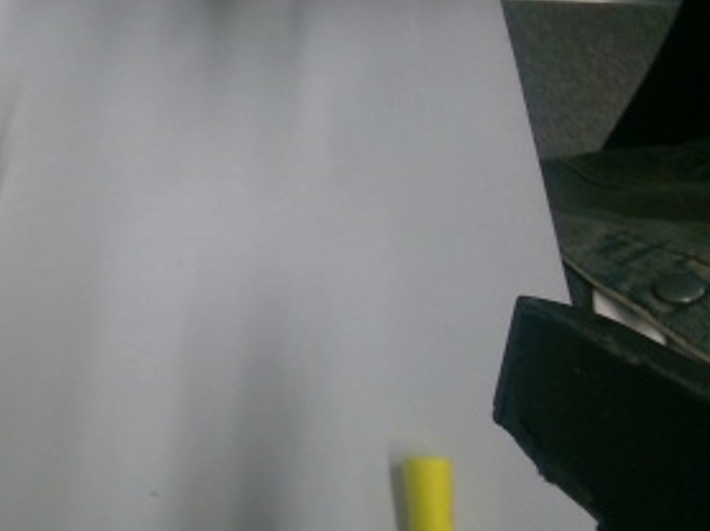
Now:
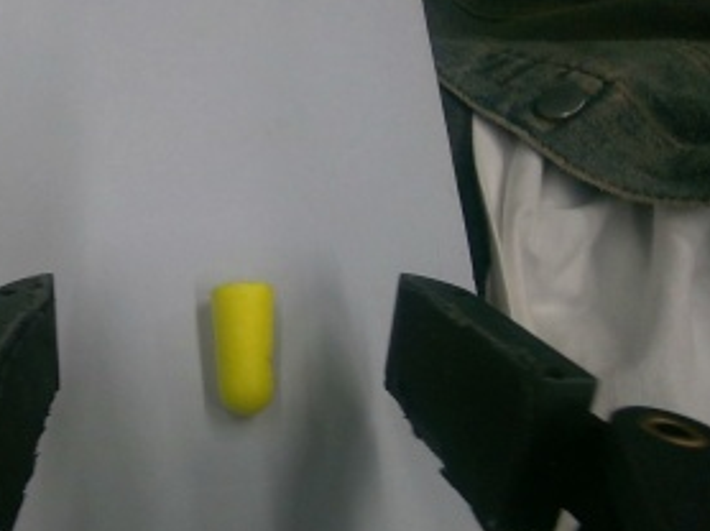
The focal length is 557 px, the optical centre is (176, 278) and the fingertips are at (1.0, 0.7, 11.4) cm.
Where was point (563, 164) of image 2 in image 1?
[684, 344]
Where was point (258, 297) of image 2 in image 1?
[441, 468]
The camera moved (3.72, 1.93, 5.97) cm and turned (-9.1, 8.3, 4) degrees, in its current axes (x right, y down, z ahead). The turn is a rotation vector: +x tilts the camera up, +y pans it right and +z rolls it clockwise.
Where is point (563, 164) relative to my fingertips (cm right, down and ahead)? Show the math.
Match in image 1: (684, 344)
Lens distortion: small
Without the rotation = (684, 344) rotated by (9.1, -8.3, -4) degrees = (552, 224)
Shift in y = 224 − 164 = 60 px
Pixels from centre = 224 − 278 = -54 px
Depth = (focal length × move down − pixels from centre × move ahead) / shift = (557 × 1.93 − (-54) × 5.97) / 60 = (1075.01 − (-322.38)) / 60 = 1397.39 / 60 = 23.3 cm
Right of the camera ≈ 16.4 cm
Down from the camera ≈ -4.8 cm
From the fingertips = (right, down, depth) − fingertips = (16.4, -4.8, 23.3) − (1.0, 0.7, 11.4) = (15.4, -5.5, 11.9) cm
Between the fingers? no
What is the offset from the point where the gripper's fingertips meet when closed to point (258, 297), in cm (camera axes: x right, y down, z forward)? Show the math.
Match in image 1: (441, 468)
Lens distortion: small
Without the rotation = (441, 468) rotated by (9.1, -8.3, -4) degrees = (349, 352)
Shift in x = 349 − 258 = 91 px
Pixels from centre = 349 − 176 = 173 px
Depth = (focal length × move right − pixels from centre × move ahead) / shift = (557 × 3.72 − 173 × 5.97) / 91 = (2072.04 − 1032.81) / 91 = 1039.23 / 91 = 11.4 cm
Right of the camera = (x − centre x) × depth / focal length = (258 − 176) × 11.4 / 557 = 1.7 cm
Down from the camera = (y − centre y) × depth / focal length = (297 − 278) × 11.4 / 557 = 0.4 cm
From the fingertips = (right, down, depth) − fingertips = (1.7, 0.4, 11.4) − (1.0, 0.7, 11.4) = (0.7, -0.3, 0.0) cm
Between the fingers? yes
